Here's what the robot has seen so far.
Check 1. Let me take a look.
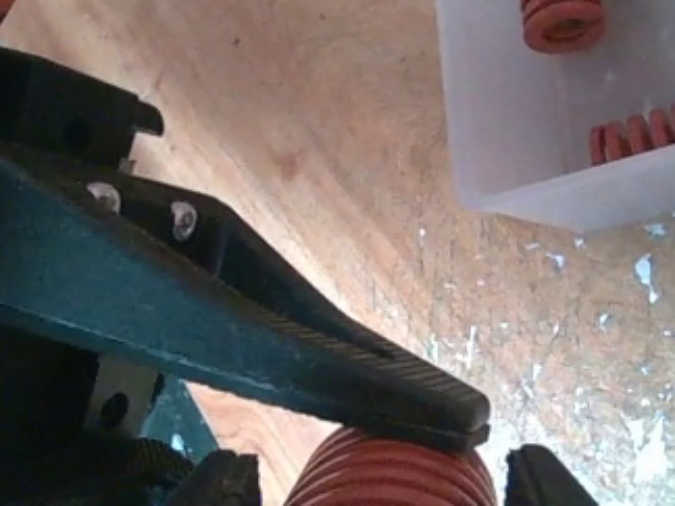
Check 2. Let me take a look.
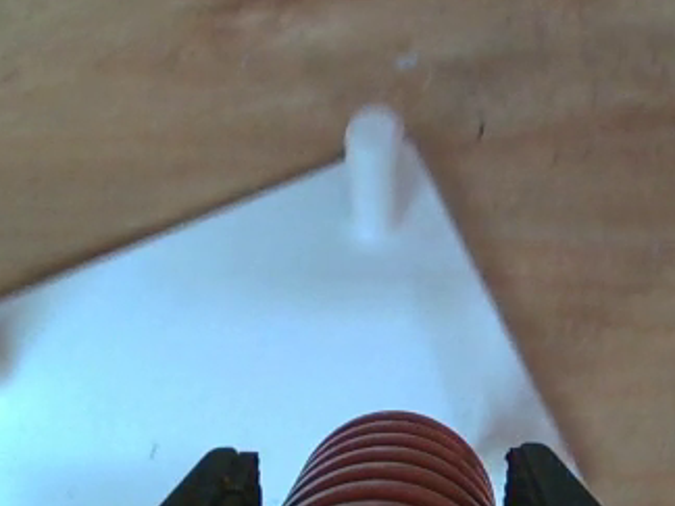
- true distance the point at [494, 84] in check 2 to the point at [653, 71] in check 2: 5.4 centimeters
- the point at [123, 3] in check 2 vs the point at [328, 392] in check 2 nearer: the point at [328, 392] in check 2
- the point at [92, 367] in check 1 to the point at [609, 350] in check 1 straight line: 18.6 centimeters
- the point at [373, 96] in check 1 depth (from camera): 36.9 centimeters
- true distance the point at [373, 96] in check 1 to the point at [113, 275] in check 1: 27.7 centimeters
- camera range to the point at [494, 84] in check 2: 26.6 centimeters
